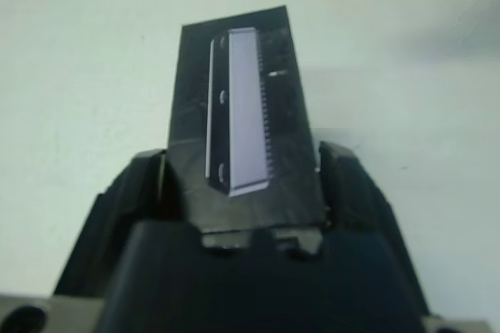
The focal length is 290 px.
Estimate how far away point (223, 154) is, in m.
0.11
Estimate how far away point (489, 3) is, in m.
0.18
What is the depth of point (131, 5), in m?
0.24
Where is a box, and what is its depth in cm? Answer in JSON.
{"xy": [242, 160], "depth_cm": 10.4}
